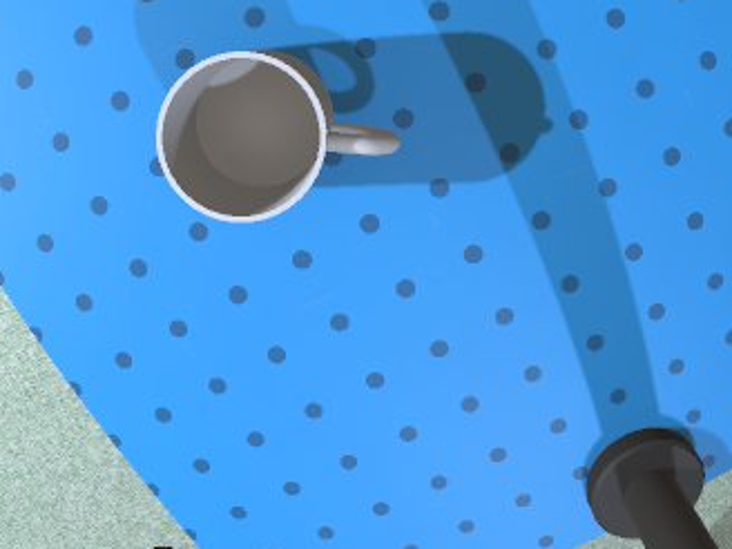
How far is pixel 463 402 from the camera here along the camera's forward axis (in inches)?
18.35

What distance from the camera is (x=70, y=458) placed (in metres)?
1.197

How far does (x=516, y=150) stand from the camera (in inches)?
16.26

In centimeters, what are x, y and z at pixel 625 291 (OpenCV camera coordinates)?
(16.8, 0.9, 44.1)

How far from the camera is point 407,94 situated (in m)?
0.403

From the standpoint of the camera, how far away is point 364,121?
408 mm

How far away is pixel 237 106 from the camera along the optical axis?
1.315ft

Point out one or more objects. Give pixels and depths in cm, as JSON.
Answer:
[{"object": "mug", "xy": [253, 135], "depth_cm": 40.6}]

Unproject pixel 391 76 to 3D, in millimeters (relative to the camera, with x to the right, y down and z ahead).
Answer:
(14, -113, 400)

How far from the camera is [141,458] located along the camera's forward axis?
1.573 feet

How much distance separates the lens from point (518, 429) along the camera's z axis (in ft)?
1.552
